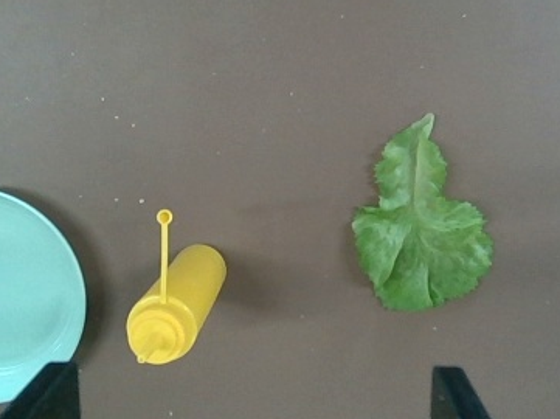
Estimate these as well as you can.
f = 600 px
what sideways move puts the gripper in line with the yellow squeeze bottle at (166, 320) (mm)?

left by 74

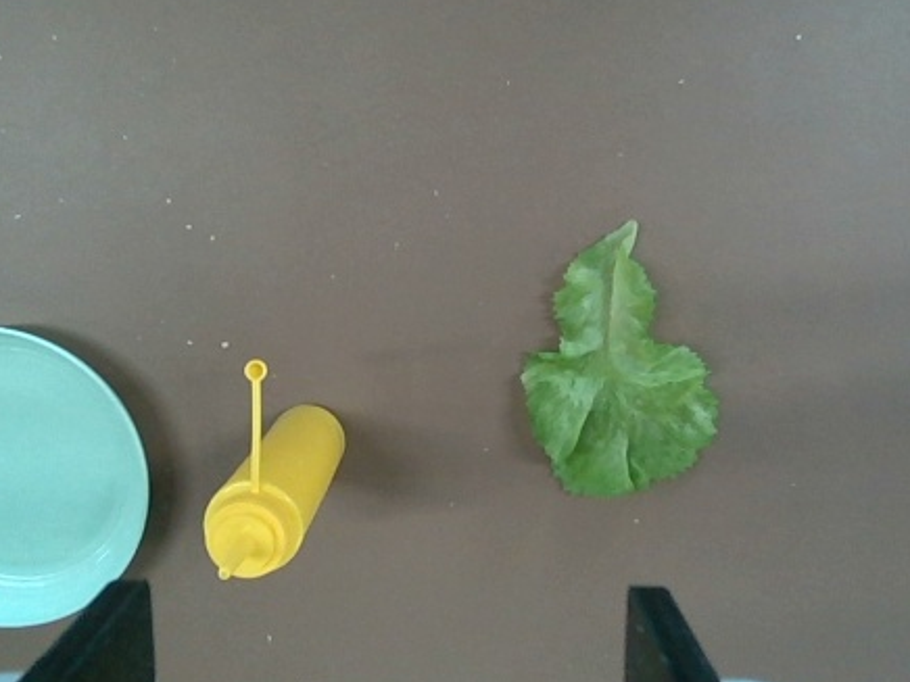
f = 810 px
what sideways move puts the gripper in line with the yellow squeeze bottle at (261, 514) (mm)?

left by 74

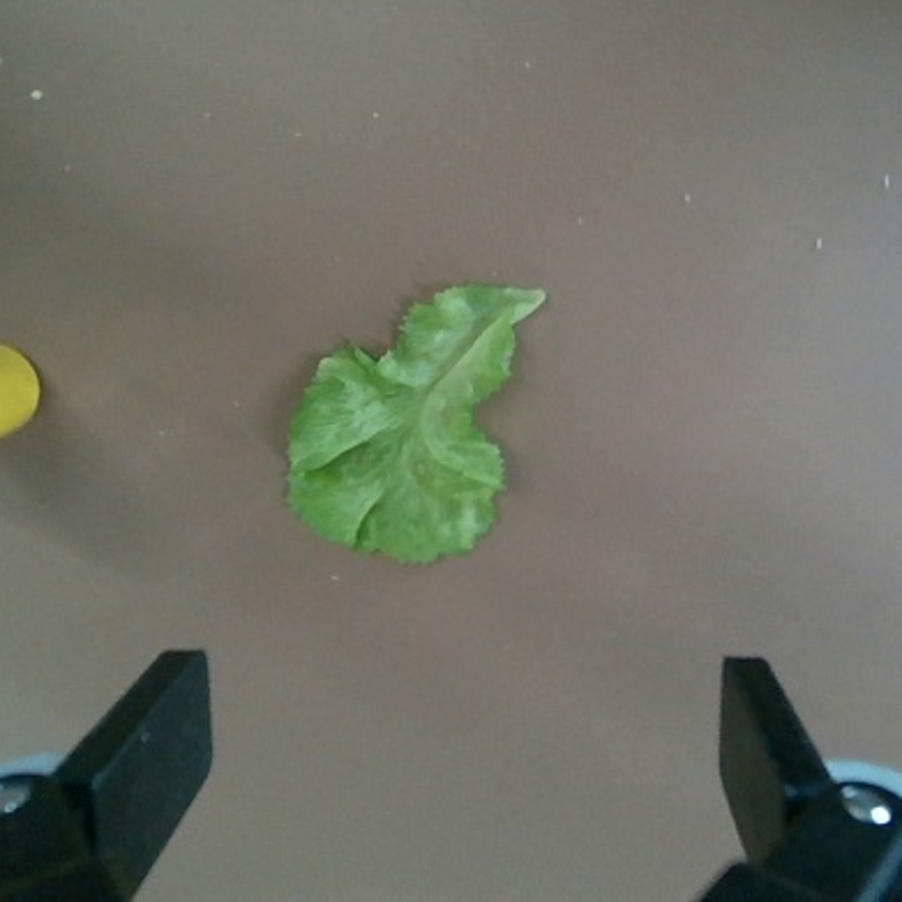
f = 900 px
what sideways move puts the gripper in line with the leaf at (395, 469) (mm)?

left by 57

